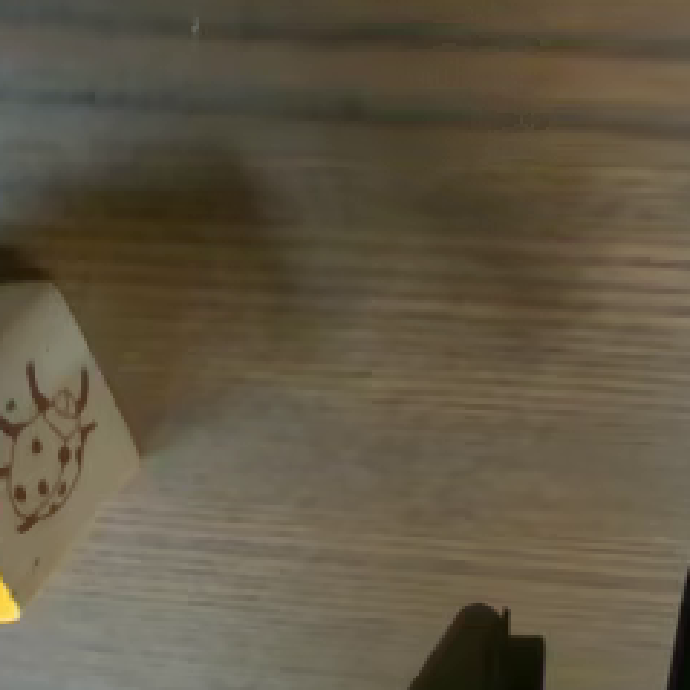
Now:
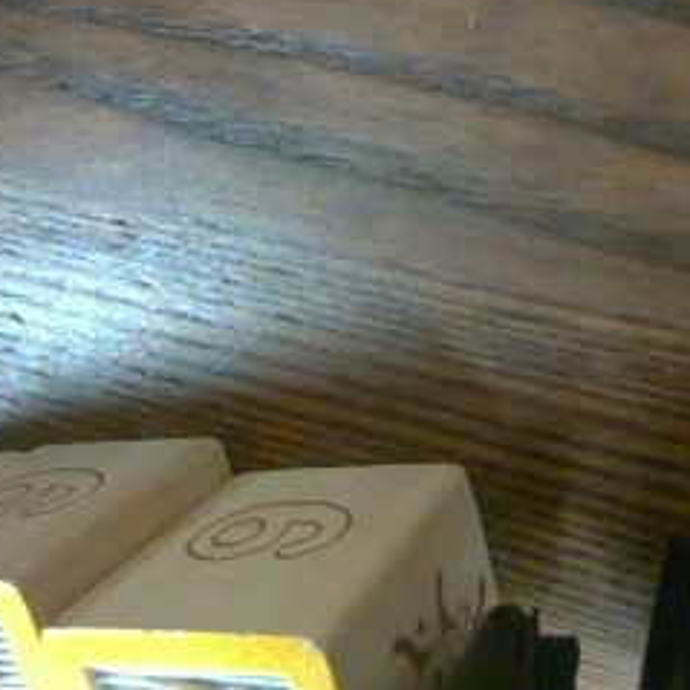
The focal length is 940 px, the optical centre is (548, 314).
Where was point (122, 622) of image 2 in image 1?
moved
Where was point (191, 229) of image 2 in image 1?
out of view
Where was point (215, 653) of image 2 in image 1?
moved
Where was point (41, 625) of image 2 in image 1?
moved
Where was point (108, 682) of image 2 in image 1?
moved
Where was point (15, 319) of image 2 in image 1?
out of view
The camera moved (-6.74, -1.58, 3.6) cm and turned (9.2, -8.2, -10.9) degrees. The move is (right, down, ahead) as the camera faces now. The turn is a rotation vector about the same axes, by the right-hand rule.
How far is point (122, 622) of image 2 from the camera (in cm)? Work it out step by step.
Same point in image 1: it moved, so can't triangulate
Depth ≈ 8.2 cm
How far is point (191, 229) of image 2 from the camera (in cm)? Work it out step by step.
Same point in image 1: out of view, so can't triangulate
Depth ≈ 10.3 cm
